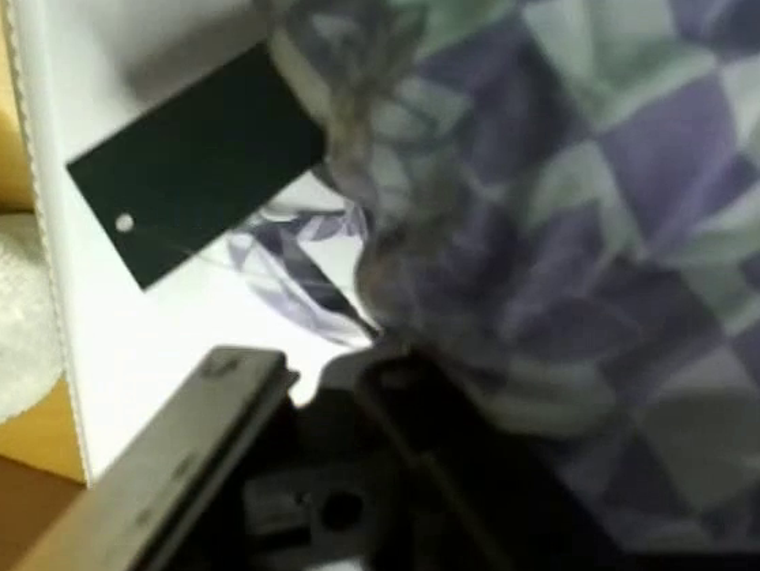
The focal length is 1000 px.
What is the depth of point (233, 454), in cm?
10.7
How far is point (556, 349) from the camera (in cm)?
11.2
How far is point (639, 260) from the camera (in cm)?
11.0
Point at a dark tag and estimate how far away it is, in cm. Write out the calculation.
Position in the image: (198, 162)
Endpoints: (161, 104), (239, 221)
Size in pixels = sqrt((239 - 161)**2 + (221 - 104)**2) = 141 px
Real size ~ 3.1 cm
Depth = focal length * real size / size in pixels = 1000 * 3.1 / 141 = 22.0 cm
